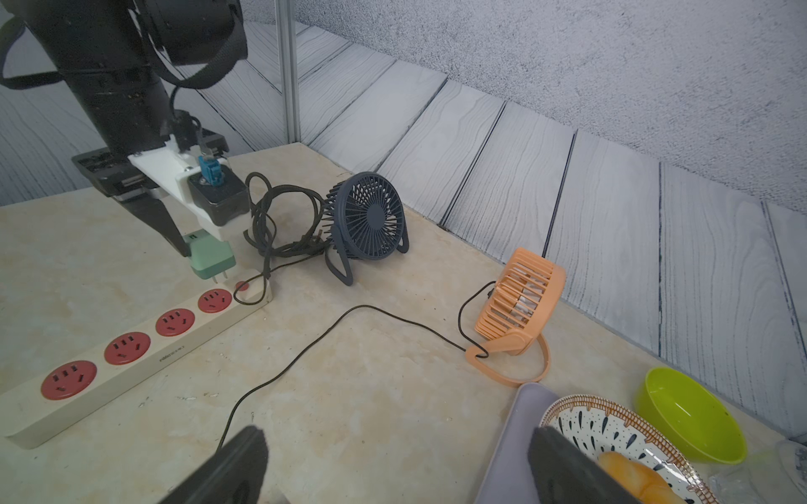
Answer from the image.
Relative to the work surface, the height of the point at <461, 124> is 18.2 centimetres.
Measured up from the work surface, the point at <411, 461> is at 0.0 centimetres.
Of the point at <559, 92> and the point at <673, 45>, the point at <673, 45> is higher.
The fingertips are 23.3 centimetres off the work surface.
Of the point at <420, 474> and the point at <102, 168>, the point at <420, 474> is lower.
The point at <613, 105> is 27.5 centimetres above the work surface.
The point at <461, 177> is 9.9 centimetres above the work surface.
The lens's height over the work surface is 33.3 centimetres.
